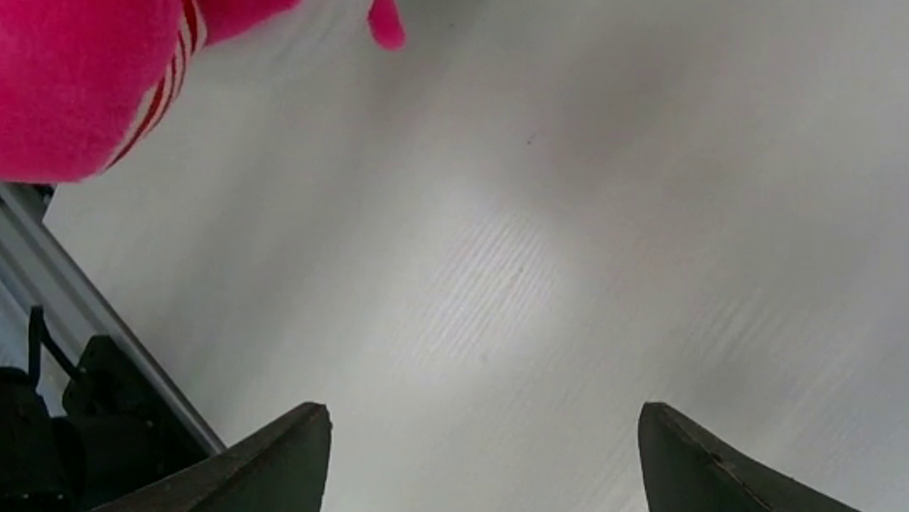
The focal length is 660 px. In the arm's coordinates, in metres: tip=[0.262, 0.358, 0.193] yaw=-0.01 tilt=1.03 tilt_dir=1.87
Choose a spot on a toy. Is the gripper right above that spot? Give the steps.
Toy: pixel (90, 12)
Where the gripper would land: (659, 398)
Offset right in the picture ≈ -0.056 m
Offset up in the picture ≈ 0.077 m
Picture right, in the arm's axes = (cos(yaw), sin(yaw)) = (cos(-0.01), sin(-0.01)) = (1.000, -0.010)
Picture up, in the arm's axes = (-sin(yaw), cos(yaw)) = (0.010, 1.000)
Move = offset right × picture right + offset up × picture up = -0.056 × (1.000, -0.010) + 0.077 × (0.010, 1.000) = (-0.055, 0.078) m
Goal = tip + move = (0.262, 0.358) + (-0.055, 0.078) = (0.207, 0.436) m
Length of the move = √((-0.055)² + 0.078²) = 0.095 m
Lined up (within 0.02 m)? 0.095 ≥ 0.02, so no
